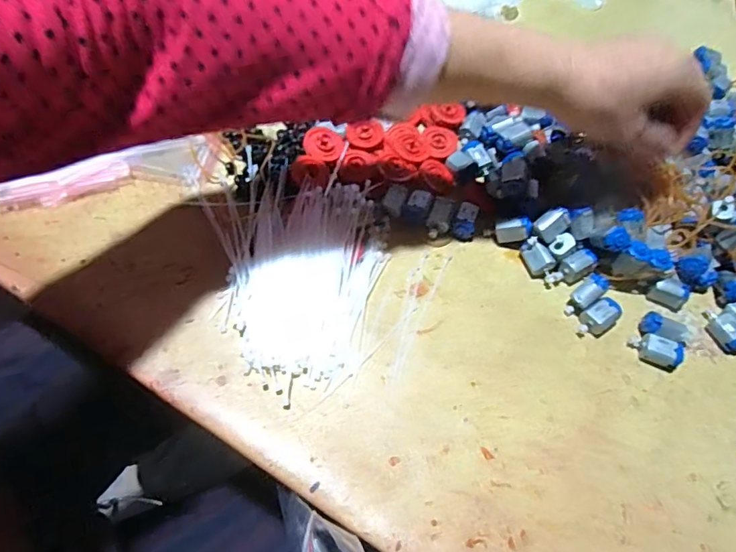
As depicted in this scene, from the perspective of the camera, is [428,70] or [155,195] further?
[155,195]

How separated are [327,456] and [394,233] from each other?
0.574 ft

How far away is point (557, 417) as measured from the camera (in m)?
0.341

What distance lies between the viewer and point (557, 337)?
0.372m

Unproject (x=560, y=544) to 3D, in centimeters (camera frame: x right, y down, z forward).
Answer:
(11.7, 16.3, 30.2)

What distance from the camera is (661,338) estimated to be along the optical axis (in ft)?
1.185

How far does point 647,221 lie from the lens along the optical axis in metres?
0.385

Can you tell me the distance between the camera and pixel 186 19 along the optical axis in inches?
8.82

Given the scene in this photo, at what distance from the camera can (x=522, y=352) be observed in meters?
0.362

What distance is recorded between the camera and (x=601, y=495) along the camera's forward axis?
0.318m

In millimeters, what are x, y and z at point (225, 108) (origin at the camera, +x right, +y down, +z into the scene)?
(-73, -86, 260)

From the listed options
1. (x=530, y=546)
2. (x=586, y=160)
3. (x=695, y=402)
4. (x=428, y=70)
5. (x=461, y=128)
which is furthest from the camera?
(x=461, y=128)

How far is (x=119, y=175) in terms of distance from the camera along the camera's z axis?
397 mm

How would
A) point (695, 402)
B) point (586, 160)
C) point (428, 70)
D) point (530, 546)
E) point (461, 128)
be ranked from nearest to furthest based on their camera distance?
point (428, 70) < point (530, 546) < point (695, 402) < point (586, 160) < point (461, 128)

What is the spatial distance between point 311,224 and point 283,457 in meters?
0.165

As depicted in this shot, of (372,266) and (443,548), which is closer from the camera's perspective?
(443,548)

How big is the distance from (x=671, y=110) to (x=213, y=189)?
33.3cm

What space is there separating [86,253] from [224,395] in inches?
5.93

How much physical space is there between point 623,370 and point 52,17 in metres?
0.389

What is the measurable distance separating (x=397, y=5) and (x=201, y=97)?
10.9 cm

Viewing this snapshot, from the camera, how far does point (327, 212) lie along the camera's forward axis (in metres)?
0.386

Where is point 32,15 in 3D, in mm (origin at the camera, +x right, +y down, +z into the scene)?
(-124, -96, 188)

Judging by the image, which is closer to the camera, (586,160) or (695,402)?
(695,402)
